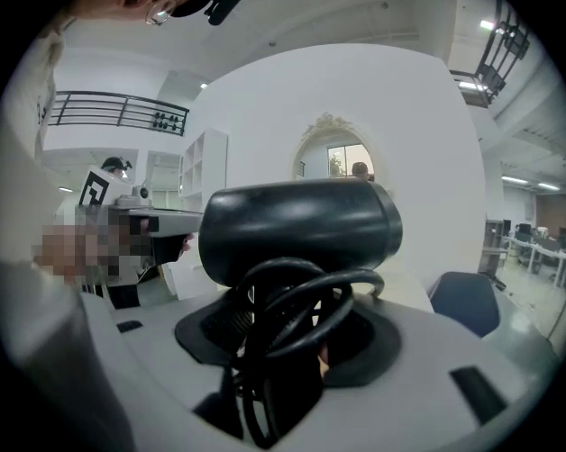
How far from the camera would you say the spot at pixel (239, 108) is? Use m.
I'd estimate 1.06 metres.
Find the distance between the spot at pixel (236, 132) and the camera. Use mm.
It's roughly 1101 millimetres from the lens.
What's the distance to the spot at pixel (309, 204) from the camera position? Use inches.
About 3 inches.
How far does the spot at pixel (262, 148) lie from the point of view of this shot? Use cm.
91 centimetres or so.
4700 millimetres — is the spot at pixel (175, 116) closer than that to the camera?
Yep.
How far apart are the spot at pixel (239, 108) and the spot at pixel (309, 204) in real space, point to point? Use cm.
158 centimetres
